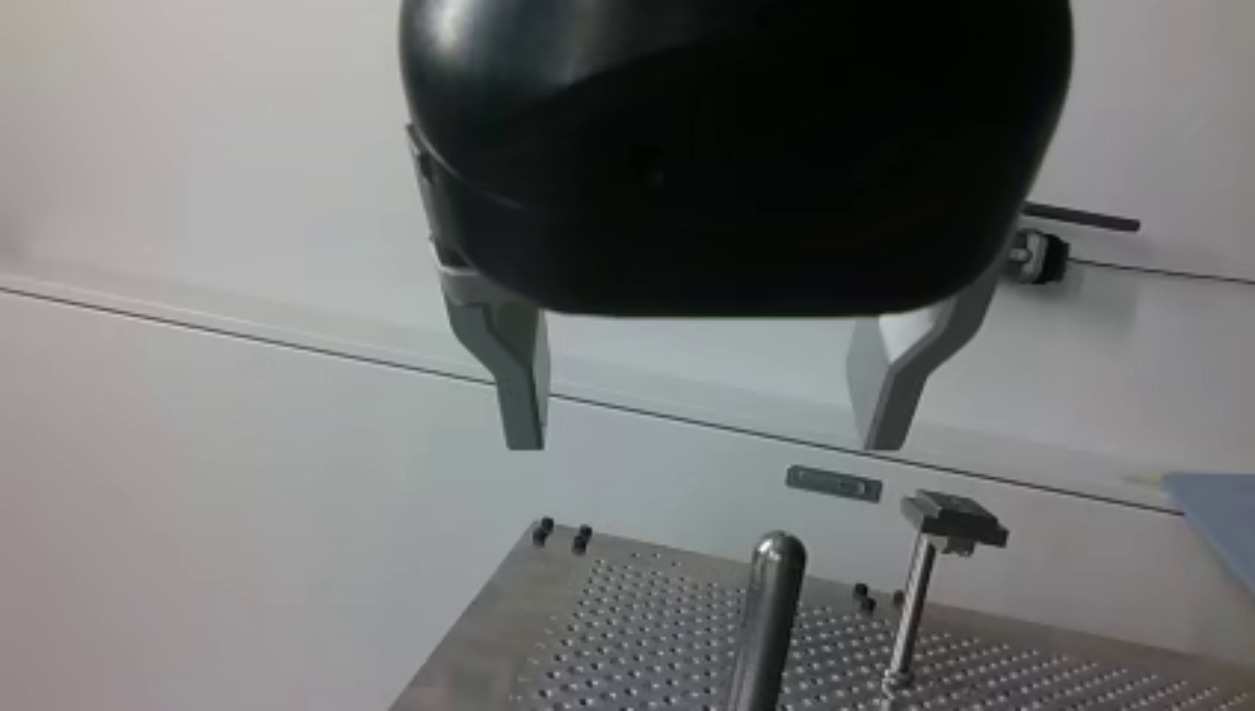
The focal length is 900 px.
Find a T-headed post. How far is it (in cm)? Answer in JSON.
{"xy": [951, 525], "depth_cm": 46.4}
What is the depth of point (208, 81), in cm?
137.7
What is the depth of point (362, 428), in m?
1.180
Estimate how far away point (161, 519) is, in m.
1.233
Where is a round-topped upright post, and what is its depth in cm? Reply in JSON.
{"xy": [771, 593], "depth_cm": 19.6}
